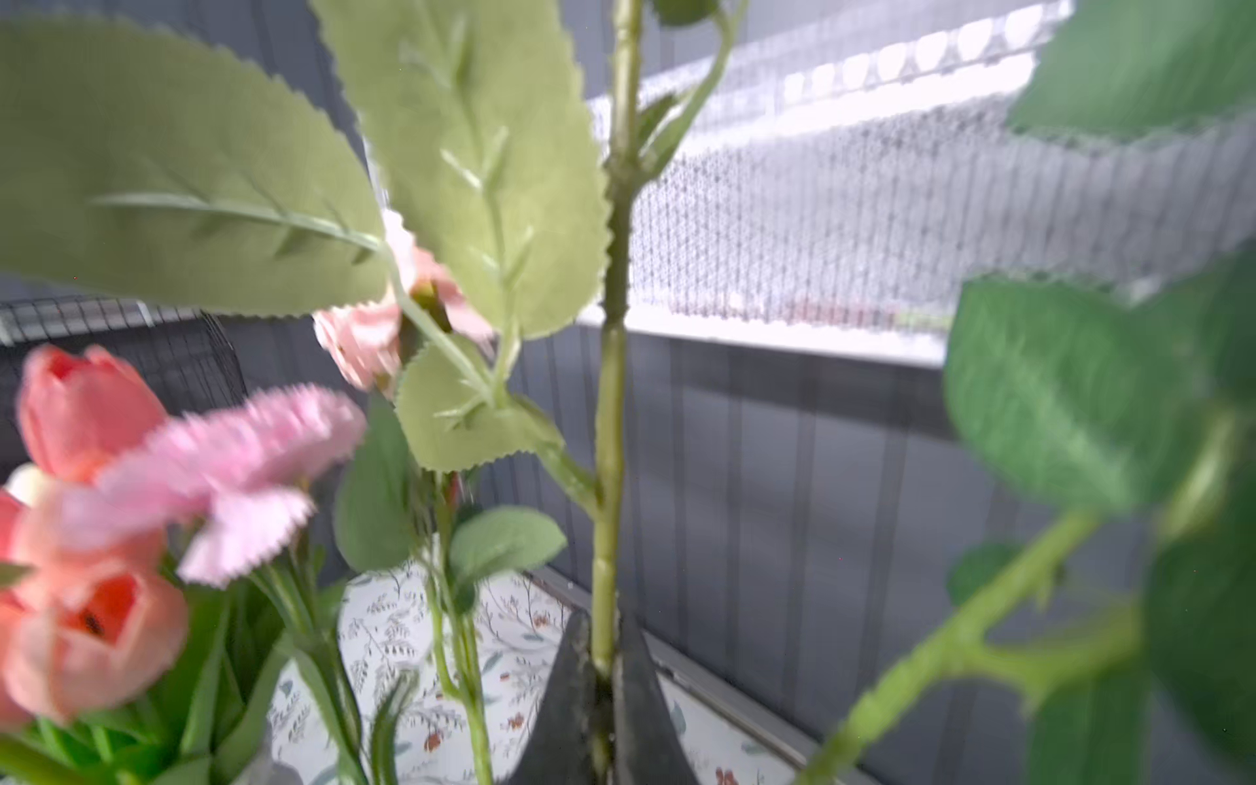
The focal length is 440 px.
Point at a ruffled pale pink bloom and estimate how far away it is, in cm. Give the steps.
Position in the image: (220, 467)
Edges: (172, 420), (265, 561)
Apparent span = √((265 - 172)² + (561 - 420)²) = 169 px
Actual span ≈ 4.0 cm
Depth = focal length · actual span / apparent span = 440 · 4.0 / 169 = 10.4 cm
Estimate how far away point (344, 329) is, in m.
0.173
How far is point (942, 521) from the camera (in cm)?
27.0
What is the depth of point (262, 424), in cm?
12.1
